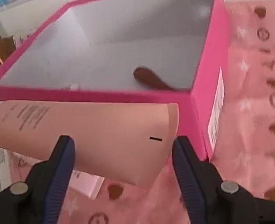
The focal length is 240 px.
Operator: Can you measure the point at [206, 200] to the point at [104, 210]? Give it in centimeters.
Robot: 17.4
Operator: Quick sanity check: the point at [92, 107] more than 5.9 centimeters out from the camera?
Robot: Yes.
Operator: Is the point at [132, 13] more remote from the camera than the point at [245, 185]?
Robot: Yes.
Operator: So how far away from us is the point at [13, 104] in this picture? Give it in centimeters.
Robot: 17.1
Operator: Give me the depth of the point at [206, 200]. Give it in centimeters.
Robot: 7.7
